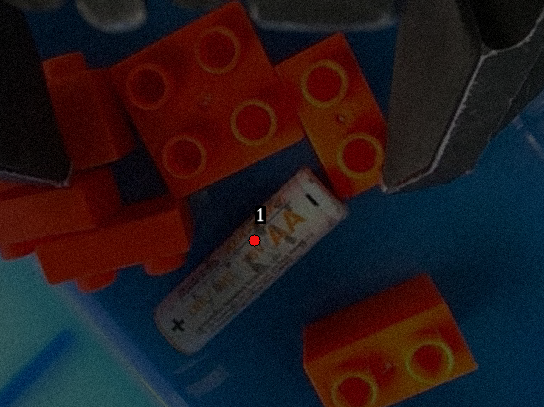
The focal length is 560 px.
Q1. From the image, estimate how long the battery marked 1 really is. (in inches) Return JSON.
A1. {"estimate_in": 1.9}

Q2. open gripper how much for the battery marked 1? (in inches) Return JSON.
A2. {"estimate_in": 0.5}

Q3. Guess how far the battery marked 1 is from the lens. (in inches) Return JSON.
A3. {"estimate_in": 4.4}

